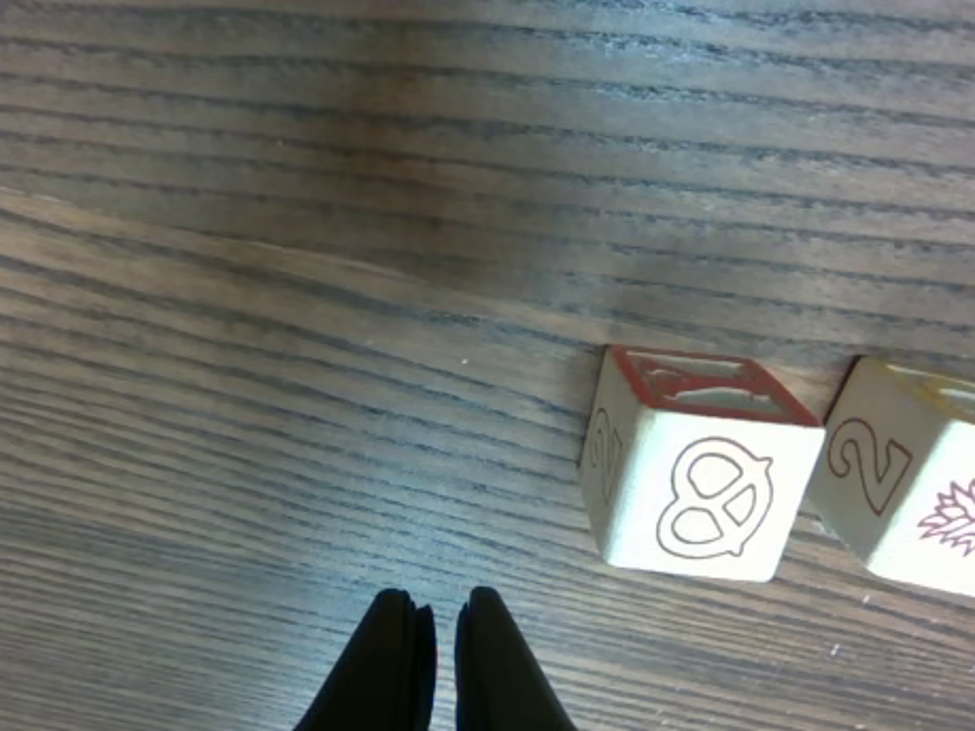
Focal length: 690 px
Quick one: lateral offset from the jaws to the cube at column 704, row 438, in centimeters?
right 4.6 centimeters
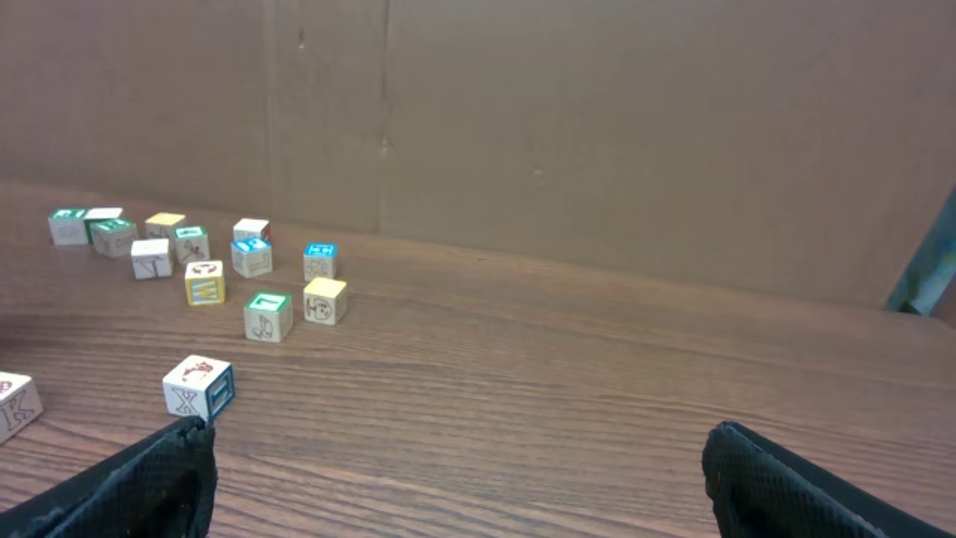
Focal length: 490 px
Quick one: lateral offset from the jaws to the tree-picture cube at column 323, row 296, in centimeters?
left 13.6 centimeters
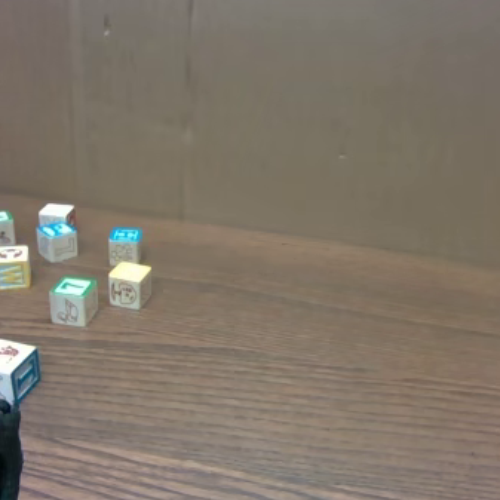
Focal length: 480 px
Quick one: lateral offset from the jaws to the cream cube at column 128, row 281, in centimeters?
left 13.6 centimeters
